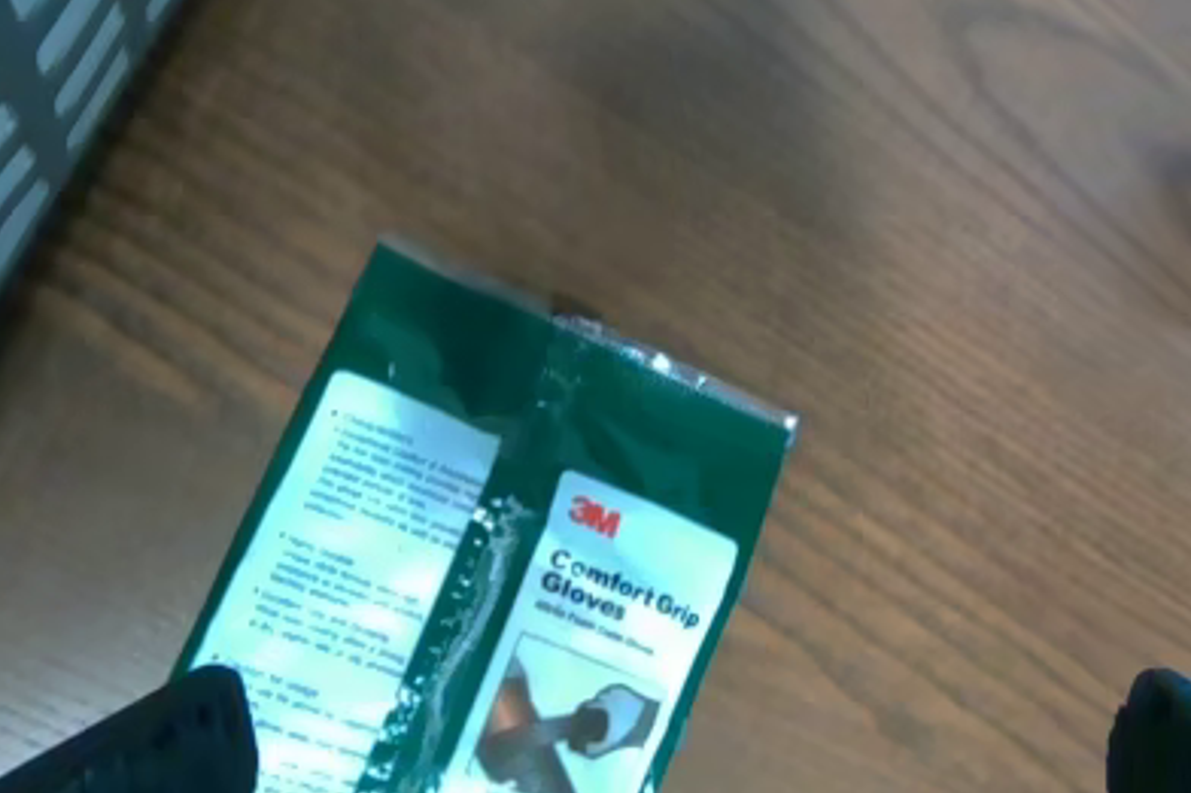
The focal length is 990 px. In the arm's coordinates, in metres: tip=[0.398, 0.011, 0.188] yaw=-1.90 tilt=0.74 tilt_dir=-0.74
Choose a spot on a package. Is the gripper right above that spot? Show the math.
Package: at (490, 560)
Where the gripper would land: (437, 633)
Error right in the picture ≈ 0.013 m
Error up in the picture ≈ 0.019 m
Picture right, in the arm's axes = (cos(yaw), sin(yaw)) = (cos(-1.90), sin(-1.90)) = (-0.323, -0.946)
Picture up, in the arm's axes = (-sin(yaw), cos(yaw)) = (0.946, -0.323)
Move = error right * picture right + error up * picture up = 0.013 * (-0.323, -0.946) + 0.019 * (0.946, -0.323) = (0.014, -0.018) m
New position = tip + move = (0.398, 0.011) + (0.014, -0.018) = (0.412, -0.007) m
Length of the move = sqrt(0.014^2 + (-0.018)^2) = 0.023 m
Lined up (within 0.02 m)? 0.023 >= 0.02, so no
